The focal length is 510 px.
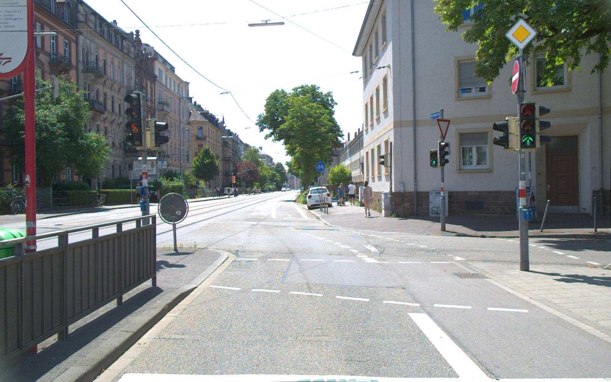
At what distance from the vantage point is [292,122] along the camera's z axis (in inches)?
2058

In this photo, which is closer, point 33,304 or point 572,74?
point 33,304

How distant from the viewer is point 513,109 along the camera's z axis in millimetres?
21446

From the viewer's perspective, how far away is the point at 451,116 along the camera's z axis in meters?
22.4

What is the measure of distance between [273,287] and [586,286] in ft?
15.9

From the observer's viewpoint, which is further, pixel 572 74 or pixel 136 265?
pixel 572 74

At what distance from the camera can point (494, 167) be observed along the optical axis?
2177 centimetres

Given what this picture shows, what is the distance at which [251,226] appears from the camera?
66.6 ft

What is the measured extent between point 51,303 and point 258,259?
666cm

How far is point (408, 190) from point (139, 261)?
1765 centimetres

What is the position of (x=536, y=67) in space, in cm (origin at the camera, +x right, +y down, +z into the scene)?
(932, -473, 2121)

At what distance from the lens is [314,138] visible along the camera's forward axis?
5148 cm

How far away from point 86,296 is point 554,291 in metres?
6.55

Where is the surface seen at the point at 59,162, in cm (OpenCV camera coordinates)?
(-1688, -164, 3459)

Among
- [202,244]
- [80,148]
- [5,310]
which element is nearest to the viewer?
[5,310]

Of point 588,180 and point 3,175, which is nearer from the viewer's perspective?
point 588,180

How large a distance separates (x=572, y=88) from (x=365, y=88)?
14.8m

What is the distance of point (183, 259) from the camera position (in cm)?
1053

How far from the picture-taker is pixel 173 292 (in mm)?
7059

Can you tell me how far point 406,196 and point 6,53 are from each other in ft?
65.8

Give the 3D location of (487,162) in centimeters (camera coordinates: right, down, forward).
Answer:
(757, -104, 2199)

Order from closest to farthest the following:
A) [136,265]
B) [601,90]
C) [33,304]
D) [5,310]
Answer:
1. [5,310]
2. [33,304]
3. [136,265]
4. [601,90]

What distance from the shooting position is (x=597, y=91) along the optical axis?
20.0 metres
